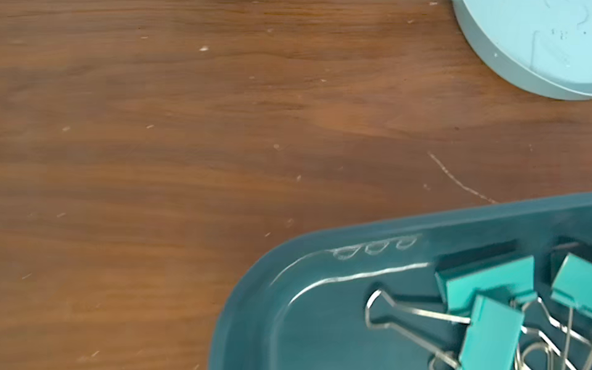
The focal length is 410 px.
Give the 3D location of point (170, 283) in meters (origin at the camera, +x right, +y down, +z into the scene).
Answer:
(-0.066, 0.050, 0.247)

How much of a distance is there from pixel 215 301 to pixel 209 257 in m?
0.02

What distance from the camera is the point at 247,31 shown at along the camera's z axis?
10.61 inches

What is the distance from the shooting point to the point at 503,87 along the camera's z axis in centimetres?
25.0

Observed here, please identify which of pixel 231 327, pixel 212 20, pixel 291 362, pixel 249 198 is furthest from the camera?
pixel 212 20

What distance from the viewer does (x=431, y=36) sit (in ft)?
0.85

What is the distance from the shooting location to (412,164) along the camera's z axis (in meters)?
0.25

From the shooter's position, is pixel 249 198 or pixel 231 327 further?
pixel 249 198

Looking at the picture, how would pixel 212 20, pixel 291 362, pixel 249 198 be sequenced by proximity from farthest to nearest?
pixel 212 20 → pixel 249 198 → pixel 291 362

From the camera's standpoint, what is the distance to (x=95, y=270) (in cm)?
25.1

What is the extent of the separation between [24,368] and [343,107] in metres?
0.21

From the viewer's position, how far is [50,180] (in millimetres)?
262

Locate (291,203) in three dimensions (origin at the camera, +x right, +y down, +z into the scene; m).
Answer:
(-0.001, 0.010, 0.248)

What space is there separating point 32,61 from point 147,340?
0.17 meters

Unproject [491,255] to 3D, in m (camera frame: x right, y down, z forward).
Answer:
(0.112, 0.038, 0.224)

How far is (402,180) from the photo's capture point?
0.24 metres

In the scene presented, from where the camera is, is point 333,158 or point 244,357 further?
point 333,158

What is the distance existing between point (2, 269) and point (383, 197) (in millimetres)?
211

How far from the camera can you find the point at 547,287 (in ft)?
0.73

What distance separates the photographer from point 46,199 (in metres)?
0.26

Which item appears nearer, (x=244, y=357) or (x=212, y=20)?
(x=244, y=357)

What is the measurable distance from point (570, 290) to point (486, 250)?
5.0 centimetres

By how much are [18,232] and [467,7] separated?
0.28 m
